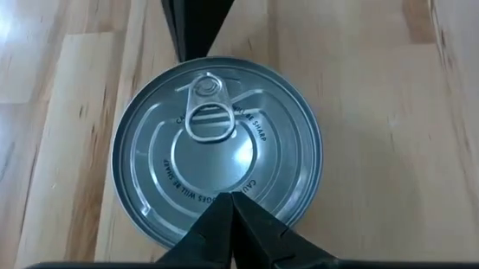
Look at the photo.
Query: Ignoring left-right and up-down, how far ahead of the fingers along the approach axis is the silver-lidded tin located at (x=218, y=132)? Measure in inches.
Result: 0.6 inches.
Query: sideways move needed to align with the silver-lidded tin located at (x=218, y=132)? Measure in inches.
Result: Left by 0.2 inches.
Query: In the wrist cam, what up/down offset separates the end effector's pointing axis from the silver-lidded tin located at (x=218, y=132)? Measure in inches.
Result: Up by 1.0 inches.
